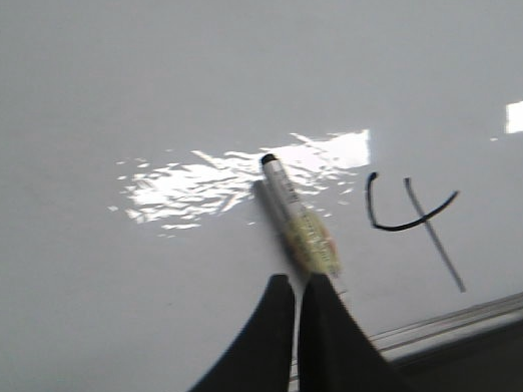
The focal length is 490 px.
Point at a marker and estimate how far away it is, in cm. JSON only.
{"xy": [312, 245], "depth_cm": 32.0}
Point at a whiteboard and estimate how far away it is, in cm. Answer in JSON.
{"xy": [142, 73], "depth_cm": 37.7}
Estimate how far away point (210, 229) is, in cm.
33.4
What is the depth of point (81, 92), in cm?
35.7
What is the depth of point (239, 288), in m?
0.32
